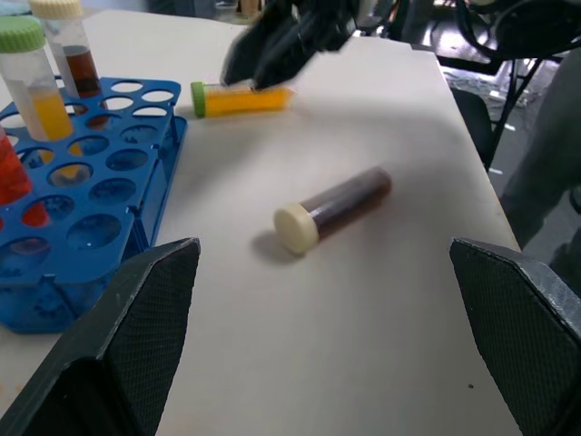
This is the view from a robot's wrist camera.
the green cap at [198, 99] distance from viewpoint:
37.5 centimeters
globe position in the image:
no globe visible
